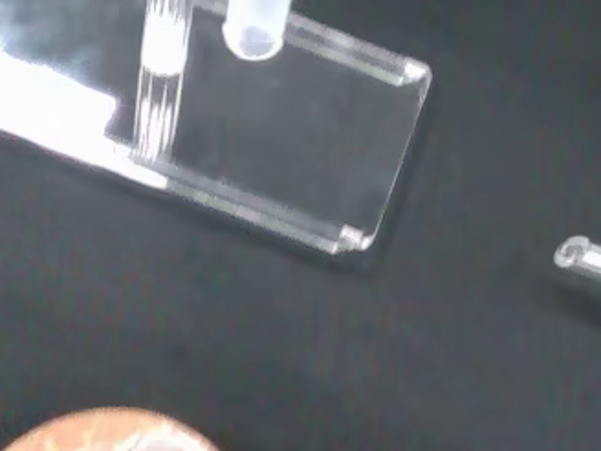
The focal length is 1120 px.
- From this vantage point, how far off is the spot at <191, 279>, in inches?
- It's 15.6 inches away.
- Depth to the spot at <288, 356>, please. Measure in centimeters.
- The camera is 38.6 centimeters from the spot at <288, 356>.
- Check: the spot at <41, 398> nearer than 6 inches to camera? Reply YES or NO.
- NO
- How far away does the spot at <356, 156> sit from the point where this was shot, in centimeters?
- About 43.9 centimeters from the camera.
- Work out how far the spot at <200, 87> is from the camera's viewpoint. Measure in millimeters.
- The camera is 443 millimeters from the spot at <200, 87>.
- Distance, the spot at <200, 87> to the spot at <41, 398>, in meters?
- Around 0.141 meters.
